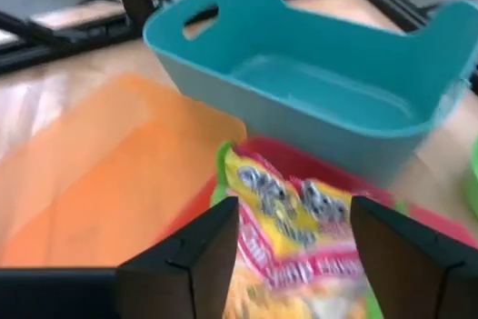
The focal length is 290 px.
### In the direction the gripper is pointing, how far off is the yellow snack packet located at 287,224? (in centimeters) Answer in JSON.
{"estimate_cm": 5.3}

